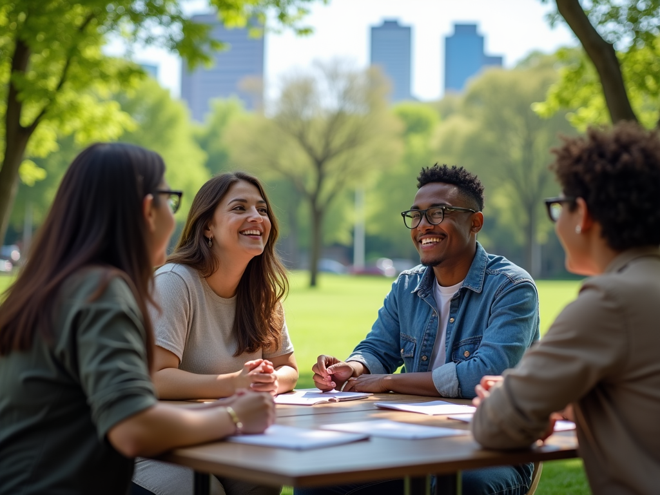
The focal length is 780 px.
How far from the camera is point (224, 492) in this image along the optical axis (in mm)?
3463

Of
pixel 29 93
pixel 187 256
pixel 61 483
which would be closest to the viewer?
pixel 61 483

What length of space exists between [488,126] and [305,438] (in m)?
46.2

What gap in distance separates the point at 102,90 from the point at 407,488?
42.8 feet

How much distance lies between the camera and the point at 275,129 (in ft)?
133

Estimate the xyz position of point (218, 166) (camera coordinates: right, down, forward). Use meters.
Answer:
(-10.20, -7.38, 70.75)

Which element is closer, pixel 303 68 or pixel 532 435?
pixel 532 435

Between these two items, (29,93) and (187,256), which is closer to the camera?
(187,256)

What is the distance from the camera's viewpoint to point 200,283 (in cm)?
407

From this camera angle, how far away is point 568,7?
821cm

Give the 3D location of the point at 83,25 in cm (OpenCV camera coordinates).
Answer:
(-399, -359, 1255)

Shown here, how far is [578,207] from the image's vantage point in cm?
245

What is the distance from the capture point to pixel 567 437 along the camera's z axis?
2.67 meters

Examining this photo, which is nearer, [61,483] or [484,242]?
[61,483]

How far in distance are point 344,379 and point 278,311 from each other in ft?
1.88

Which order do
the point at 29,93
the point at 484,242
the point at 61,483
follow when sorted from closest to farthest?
the point at 61,483, the point at 29,93, the point at 484,242

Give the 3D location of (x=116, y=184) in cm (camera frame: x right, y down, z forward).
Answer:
(-67, -20, 244)

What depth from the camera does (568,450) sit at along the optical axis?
248 centimetres

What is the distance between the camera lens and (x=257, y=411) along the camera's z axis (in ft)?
8.36

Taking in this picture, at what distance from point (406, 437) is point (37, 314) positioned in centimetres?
119

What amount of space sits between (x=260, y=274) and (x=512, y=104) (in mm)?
44158

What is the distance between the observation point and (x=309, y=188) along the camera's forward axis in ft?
175

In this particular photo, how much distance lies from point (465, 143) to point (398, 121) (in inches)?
337
